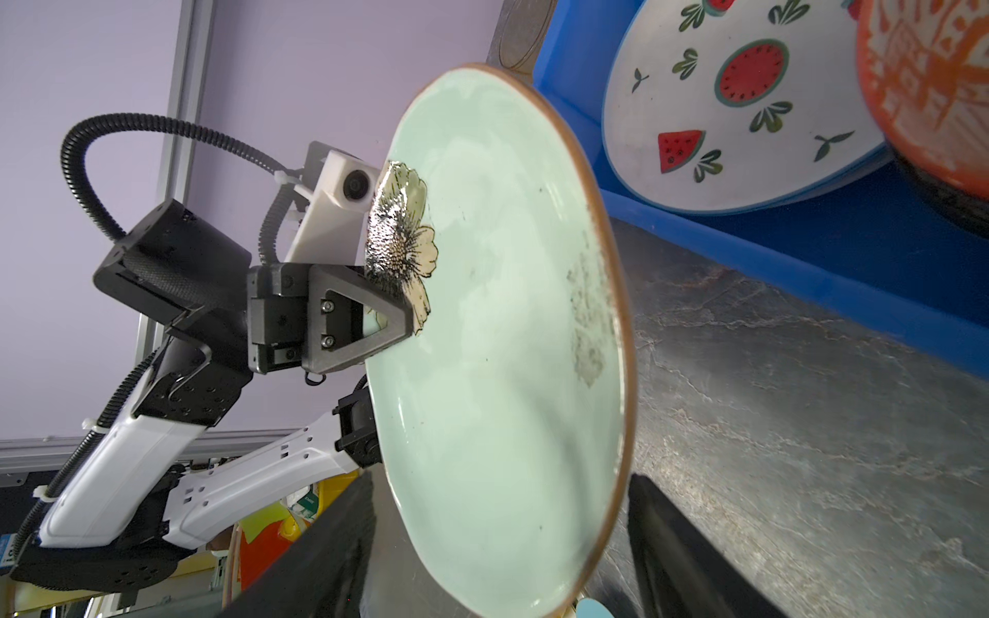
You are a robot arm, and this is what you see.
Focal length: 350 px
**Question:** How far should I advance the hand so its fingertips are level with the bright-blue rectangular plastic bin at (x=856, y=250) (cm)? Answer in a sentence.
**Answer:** The forward distance from the fingertips along the gripper's pointing direction to the bright-blue rectangular plastic bin at (x=856, y=250) is 11.9 centimetres.

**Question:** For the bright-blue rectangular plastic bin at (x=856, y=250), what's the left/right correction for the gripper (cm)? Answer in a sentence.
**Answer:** Seen from the wrist camera, the bright-blue rectangular plastic bin at (x=856, y=250) is offset from the fingertips by 20.0 centimetres to the right.

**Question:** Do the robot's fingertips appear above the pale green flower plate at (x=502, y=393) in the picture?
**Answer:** No.

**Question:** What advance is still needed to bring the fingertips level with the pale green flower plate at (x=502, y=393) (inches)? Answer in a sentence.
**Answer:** The axial distance from the jaws to the pale green flower plate at (x=502, y=393) is 2.0 inches.

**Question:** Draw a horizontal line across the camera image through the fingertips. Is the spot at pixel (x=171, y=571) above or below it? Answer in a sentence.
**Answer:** The spot at pixel (x=171, y=571) appears below the fingertips in the camera image.

